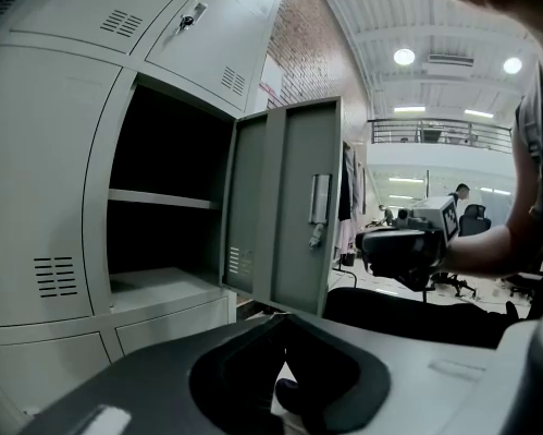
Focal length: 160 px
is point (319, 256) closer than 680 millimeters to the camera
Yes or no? Yes
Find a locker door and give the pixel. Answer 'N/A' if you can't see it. (295, 217)
